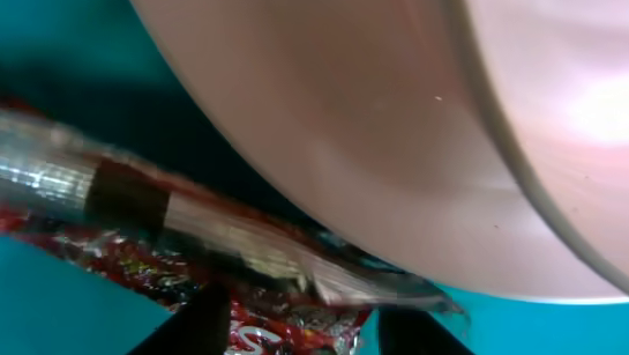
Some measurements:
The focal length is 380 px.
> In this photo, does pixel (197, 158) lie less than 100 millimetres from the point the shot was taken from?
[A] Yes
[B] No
A
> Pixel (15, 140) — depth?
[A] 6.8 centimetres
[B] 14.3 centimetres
A
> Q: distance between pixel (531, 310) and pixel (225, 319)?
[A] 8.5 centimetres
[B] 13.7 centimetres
A
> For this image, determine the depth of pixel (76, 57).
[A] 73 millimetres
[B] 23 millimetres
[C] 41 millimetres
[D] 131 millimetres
A
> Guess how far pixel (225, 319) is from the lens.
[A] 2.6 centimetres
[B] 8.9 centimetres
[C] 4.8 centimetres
B
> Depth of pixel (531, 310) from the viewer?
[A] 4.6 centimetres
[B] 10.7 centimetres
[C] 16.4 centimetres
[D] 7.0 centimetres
B
